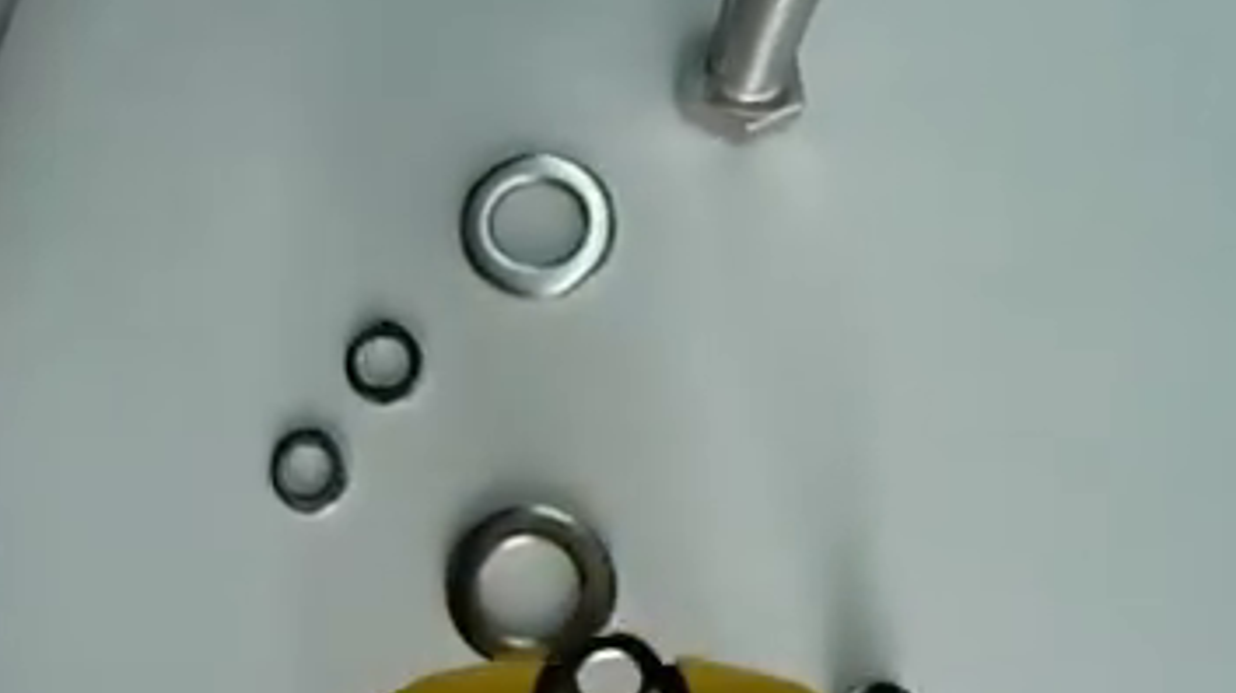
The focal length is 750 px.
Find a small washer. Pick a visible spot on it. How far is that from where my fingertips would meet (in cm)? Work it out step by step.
Where the fingertips would meet: at (600, 680), depth ≈ 12.5 cm
Small washer: at (516, 274), depth ≈ 16.4 cm
Ahead = object depth - fingertip depth = 16.4 - 12.5 = 3.9 cm
Right of the fingertips ≈ -1.8 cm
Down from the fingertips ≈ -7.6 cm
Distance = √(ahead² + right² + down²) = √(3.9² + (-1.8)² + (-7.6)²) = 8.7 cm
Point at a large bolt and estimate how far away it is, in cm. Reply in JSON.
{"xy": [740, 89], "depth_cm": 16.2}
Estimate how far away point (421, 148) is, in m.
0.173
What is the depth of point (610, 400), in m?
0.157
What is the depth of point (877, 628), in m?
0.144
